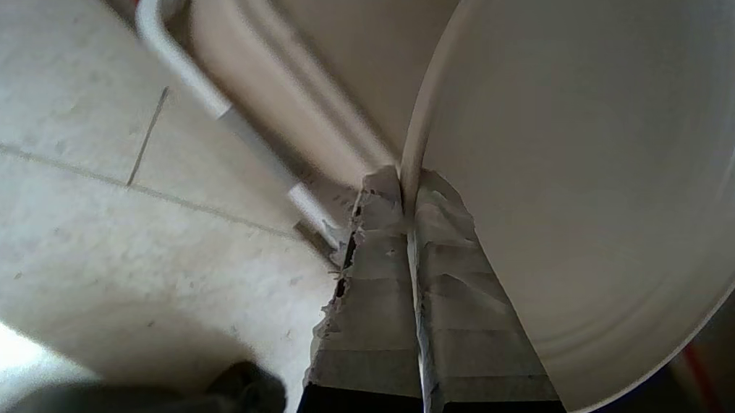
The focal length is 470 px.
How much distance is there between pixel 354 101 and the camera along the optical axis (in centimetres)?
26.3

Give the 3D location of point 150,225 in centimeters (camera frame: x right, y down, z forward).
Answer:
(-28.0, 2.4, 60.1)

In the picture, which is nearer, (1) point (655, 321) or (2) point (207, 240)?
(1) point (655, 321)

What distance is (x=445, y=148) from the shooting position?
6.65 inches

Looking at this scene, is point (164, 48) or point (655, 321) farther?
point (164, 48)

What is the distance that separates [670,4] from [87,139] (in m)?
0.576

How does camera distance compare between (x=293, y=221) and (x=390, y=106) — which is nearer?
(x=390, y=106)

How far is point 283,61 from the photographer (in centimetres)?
24.7

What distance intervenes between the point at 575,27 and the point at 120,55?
1.732 feet

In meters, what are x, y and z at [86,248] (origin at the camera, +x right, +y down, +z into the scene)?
(-0.347, 0.052, 0.573)

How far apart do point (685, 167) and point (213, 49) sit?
0.972 ft

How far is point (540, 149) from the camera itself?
0.613 feet

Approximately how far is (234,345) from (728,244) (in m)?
0.640

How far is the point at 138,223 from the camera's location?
0.594 meters

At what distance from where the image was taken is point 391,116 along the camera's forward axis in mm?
272

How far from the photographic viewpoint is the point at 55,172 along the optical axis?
1.764ft

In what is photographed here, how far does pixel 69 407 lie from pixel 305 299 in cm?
33.1

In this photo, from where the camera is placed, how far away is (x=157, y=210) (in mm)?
601

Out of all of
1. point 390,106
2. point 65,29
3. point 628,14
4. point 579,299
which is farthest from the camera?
point 65,29

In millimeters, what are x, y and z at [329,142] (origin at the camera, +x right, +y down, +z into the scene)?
(-23, -37, 273)

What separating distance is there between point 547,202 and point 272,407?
51.0 cm

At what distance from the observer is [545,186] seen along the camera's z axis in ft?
0.634

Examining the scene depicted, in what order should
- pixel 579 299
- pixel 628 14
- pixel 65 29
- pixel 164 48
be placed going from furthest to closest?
pixel 65 29
pixel 164 48
pixel 579 299
pixel 628 14
